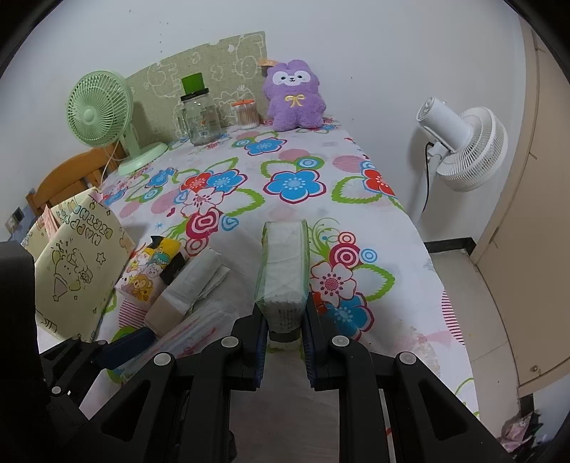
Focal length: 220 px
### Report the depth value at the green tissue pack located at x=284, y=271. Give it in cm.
10.1 centimetres

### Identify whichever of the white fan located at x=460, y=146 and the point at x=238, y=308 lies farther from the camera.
the white fan located at x=460, y=146

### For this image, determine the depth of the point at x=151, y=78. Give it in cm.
43.7 centimetres

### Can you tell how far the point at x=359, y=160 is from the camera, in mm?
320 millimetres

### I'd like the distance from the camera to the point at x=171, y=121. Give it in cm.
55.5 centimetres

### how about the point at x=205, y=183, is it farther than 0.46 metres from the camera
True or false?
false

